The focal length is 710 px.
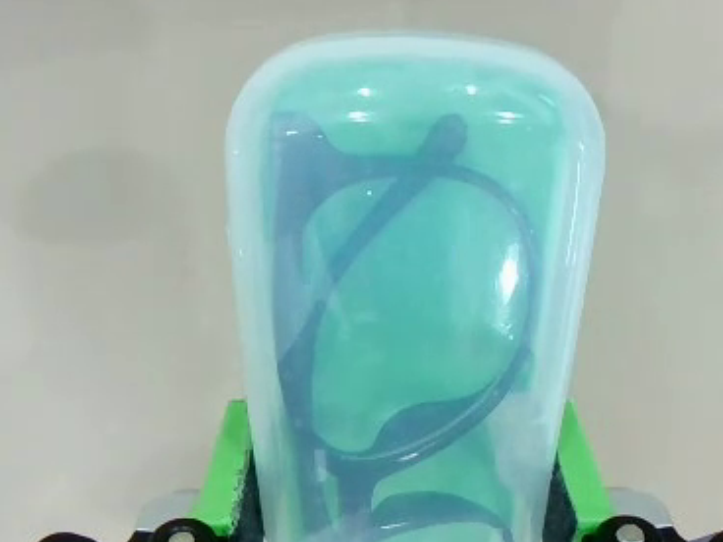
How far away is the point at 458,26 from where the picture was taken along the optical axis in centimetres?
24.8

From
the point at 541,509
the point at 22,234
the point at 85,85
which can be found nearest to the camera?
the point at 541,509

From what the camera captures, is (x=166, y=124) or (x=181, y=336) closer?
(x=166, y=124)

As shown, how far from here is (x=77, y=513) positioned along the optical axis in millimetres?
329

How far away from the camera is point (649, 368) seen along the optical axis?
31.1 cm

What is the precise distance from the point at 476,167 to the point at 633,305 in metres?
0.222

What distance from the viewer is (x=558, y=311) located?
0.364ft

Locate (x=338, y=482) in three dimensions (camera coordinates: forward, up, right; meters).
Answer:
(0.121, -0.037, -0.004)

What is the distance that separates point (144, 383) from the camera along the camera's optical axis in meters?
0.301

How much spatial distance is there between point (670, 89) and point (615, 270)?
0.264 ft

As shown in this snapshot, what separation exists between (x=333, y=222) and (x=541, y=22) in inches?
7.07

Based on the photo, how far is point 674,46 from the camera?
0.252 m

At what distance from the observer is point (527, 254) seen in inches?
4.21

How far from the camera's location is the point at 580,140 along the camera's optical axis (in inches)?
4.02

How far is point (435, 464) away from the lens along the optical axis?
120 millimetres

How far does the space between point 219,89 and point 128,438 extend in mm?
163

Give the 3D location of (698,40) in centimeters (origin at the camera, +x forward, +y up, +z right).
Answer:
(25.2, 9.3, 13.3)

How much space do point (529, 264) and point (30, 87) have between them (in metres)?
0.220

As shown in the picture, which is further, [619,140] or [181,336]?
[181,336]

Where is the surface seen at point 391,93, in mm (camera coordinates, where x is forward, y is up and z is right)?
(101, 26, 4)

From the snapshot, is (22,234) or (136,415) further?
(136,415)

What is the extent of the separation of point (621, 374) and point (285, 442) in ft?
0.767

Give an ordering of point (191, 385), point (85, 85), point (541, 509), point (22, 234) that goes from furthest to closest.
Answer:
point (191, 385) → point (22, 234) → point (85, 85) → point (541, 509)
